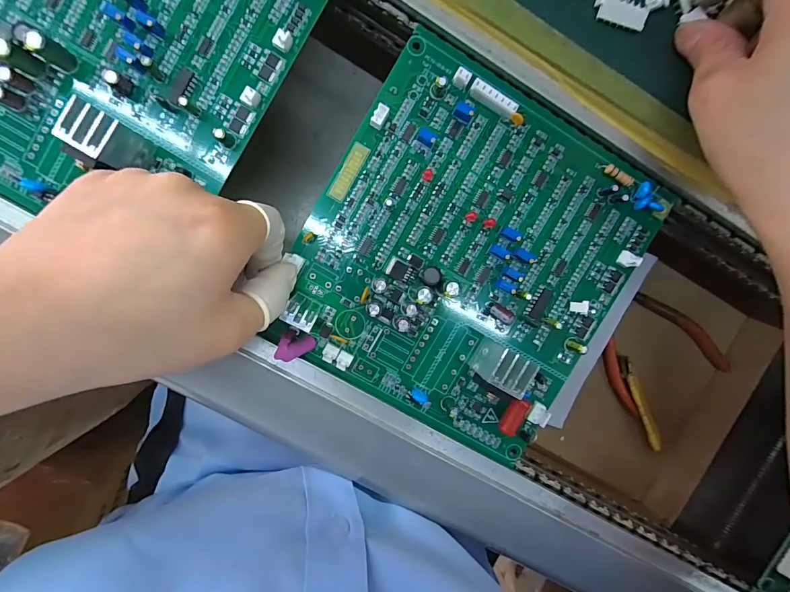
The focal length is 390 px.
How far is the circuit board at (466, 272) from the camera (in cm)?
22.3
